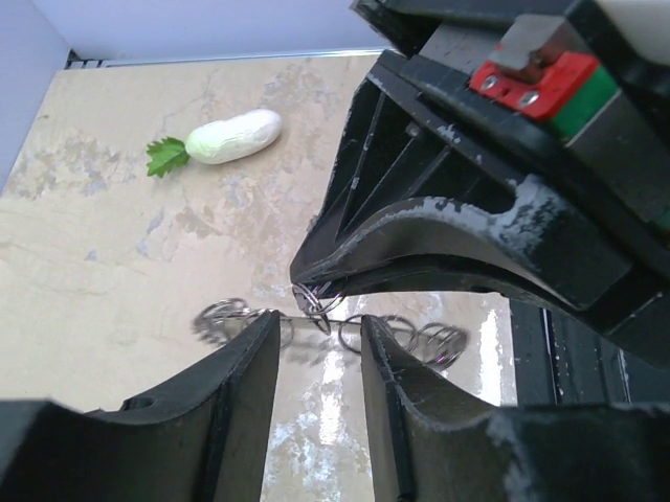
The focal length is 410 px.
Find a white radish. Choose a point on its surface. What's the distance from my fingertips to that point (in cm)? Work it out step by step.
Where the fingertips would meet: at (319, 321), depth ~ 14.8 cm
White radish: at (220, 141), depth ~ 52.0 cm
Forward = object depth - fingertip depth = 52.0 - 14.8 = 37.2 cm
Right of the fingertips ~ -14.7 cm
Down from the fingertips ~ -16.9 cm
Total distance = sqrt(forward**2 + right**2 + down**2) = sqrt(37.2**2 + (-14.7)**2 + (-16.9)**2) = 43.4 cm
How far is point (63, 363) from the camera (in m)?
0.478
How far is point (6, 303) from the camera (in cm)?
51.8
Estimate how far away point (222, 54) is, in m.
0.696
